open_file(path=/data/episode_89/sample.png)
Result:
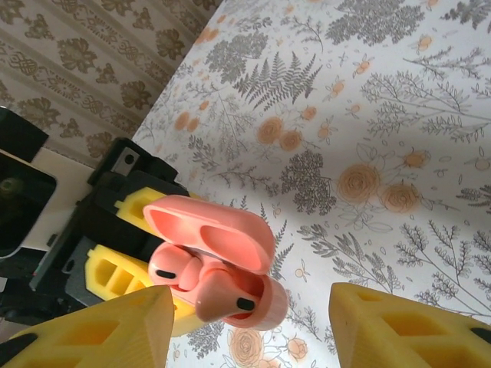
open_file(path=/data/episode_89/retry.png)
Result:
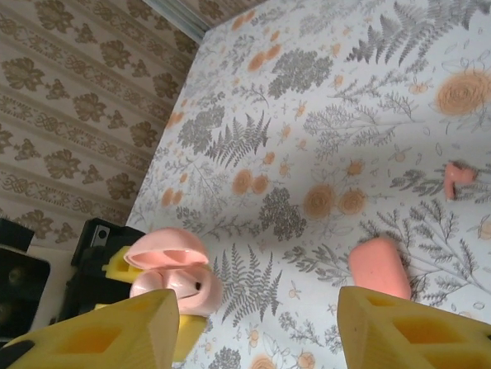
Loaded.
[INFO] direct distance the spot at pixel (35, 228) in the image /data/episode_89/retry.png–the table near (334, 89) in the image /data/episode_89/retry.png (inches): 26.1
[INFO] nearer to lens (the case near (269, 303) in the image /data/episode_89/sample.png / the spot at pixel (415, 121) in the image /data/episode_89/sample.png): case near (269, 303) in the image /data/episode_89/sample.png
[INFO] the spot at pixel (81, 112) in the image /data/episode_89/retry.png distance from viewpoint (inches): 28.5
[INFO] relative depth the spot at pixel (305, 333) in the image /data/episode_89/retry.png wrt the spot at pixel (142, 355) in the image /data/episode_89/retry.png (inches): 9.8
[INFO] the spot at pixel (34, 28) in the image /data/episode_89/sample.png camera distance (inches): 21.3
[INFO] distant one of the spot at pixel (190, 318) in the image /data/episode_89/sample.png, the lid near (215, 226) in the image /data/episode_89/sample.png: spot at pixel (190, 318) in the image /data/episode_89/sample.png
